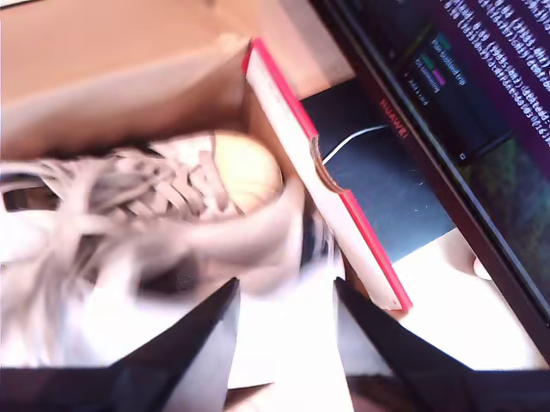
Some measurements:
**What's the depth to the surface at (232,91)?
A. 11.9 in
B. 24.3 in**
A

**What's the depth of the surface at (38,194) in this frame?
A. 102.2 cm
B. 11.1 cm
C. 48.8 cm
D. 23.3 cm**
D

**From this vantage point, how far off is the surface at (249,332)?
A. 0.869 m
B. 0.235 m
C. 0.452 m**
B

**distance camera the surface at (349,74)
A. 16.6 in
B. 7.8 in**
A

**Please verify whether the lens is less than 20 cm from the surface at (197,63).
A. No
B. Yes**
A

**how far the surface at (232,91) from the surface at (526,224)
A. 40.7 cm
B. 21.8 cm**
B

